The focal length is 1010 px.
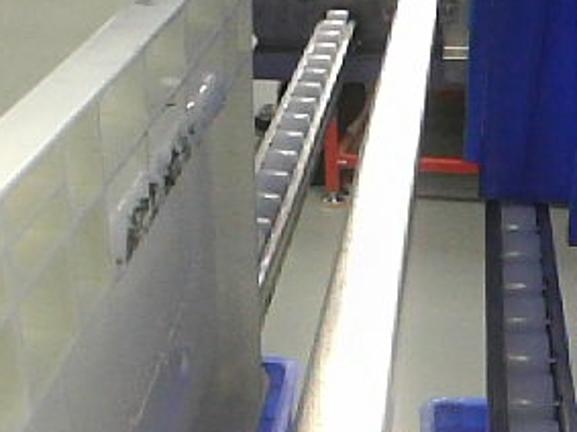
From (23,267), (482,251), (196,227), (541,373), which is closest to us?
(23,267)

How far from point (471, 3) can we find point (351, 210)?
14.5cm

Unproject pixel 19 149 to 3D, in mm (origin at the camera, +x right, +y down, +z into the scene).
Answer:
(-50, -12, 188)

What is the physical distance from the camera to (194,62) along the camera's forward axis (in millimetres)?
294

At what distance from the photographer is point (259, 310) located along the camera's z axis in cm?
49.7

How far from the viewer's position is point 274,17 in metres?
1.078

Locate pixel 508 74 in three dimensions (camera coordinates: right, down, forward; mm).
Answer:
(133, -86, 626)

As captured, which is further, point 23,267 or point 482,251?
point 482,251

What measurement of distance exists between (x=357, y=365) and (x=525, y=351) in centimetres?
21.0

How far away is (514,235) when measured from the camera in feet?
2.069

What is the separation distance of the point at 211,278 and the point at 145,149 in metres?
0.119

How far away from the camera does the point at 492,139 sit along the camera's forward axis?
646 millimetres

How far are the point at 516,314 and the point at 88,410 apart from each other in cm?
36.4

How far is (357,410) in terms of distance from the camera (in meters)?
0.303

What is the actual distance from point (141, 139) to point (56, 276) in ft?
0.173

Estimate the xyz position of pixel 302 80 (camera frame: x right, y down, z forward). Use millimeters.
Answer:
(12, -118, 886)

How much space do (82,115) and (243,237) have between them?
0.198m

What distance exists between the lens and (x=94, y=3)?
39.6cm

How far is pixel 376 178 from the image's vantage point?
0.669m

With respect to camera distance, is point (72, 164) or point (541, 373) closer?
point (72, 164)

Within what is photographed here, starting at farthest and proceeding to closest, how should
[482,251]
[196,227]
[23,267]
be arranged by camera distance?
[482,251], [196,227], [23,267]

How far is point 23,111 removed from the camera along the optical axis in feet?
0.665

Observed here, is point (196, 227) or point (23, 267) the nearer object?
point (23, 267)
